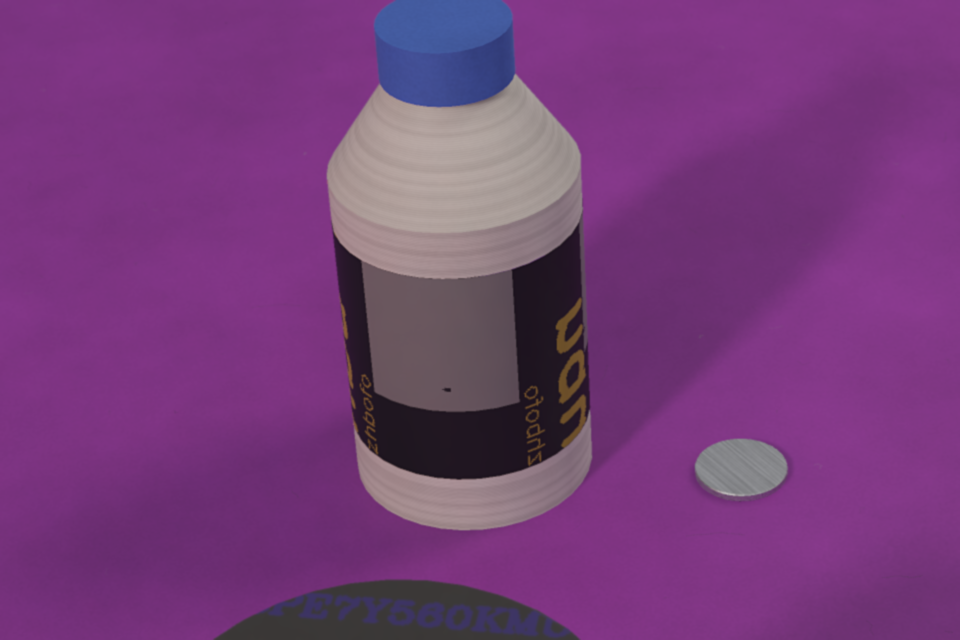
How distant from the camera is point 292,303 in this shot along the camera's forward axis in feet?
2.120

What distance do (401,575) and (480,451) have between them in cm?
3.4

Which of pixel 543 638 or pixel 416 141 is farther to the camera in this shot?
pixel 416 141

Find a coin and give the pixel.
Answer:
(741, 470)

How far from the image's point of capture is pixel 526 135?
52.4 cm

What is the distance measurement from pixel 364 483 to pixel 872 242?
16.6cm

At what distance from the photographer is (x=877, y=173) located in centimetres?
68.4

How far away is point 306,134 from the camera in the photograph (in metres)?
0.721

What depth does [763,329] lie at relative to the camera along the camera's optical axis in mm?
624

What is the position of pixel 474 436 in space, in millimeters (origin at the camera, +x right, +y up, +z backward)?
(-1, -26, -548)

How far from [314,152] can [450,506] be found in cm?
18.3

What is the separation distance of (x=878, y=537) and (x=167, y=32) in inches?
13.03

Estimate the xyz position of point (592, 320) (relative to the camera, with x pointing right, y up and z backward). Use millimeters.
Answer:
(29, 0, -632)

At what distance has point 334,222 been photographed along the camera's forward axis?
0.539m

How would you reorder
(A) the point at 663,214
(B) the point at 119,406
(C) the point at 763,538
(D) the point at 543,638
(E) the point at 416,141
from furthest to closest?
(A) the point at 663,214 → (B) the point at 119,406 → (C) the point at 763,538 → (E) the point at 416,141 → (D) the point at 543,638

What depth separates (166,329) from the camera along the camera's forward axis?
639 millimetres

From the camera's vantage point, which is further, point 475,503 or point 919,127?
point 919,127

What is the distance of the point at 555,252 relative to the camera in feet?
1.745
